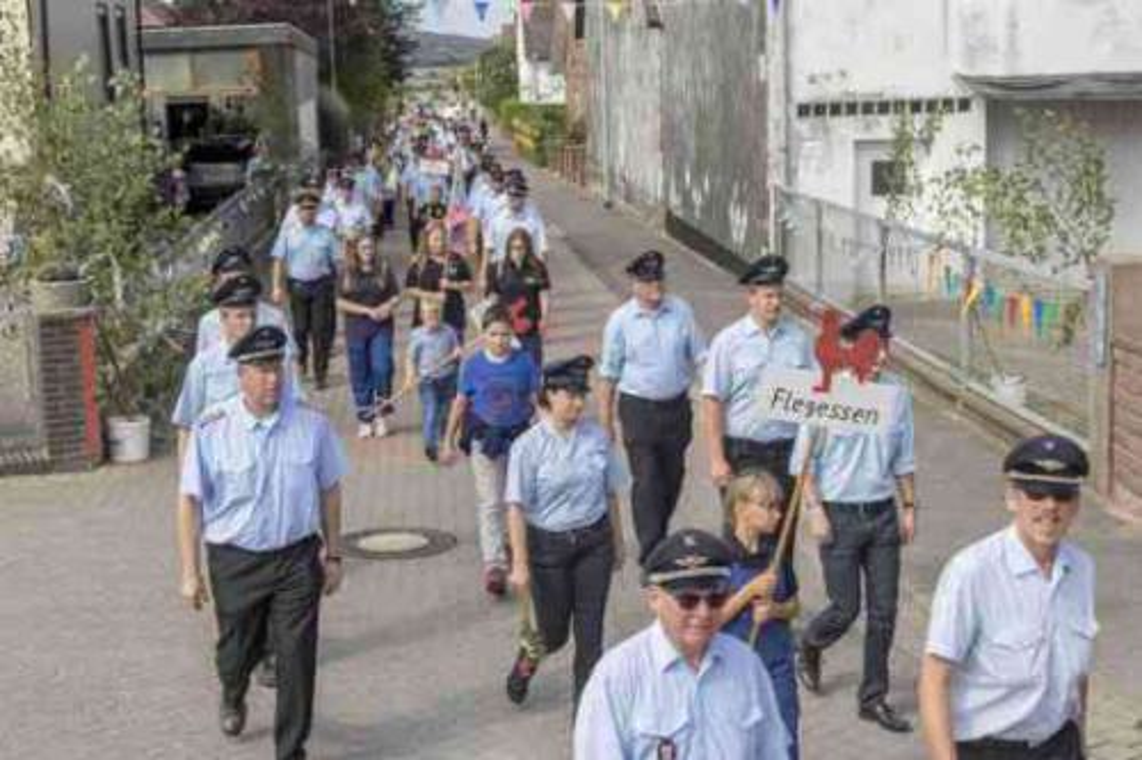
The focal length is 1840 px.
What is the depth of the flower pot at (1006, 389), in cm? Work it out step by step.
Edge pixels: (991, 386), (1027, 386)
Physical span: about 26.3 cm
Span in pixels = 1027 - 991 = 36 px
Depth = focal length * physical span / span in pixels = 1840 * 26.3 / 36 = 1344.2 cm
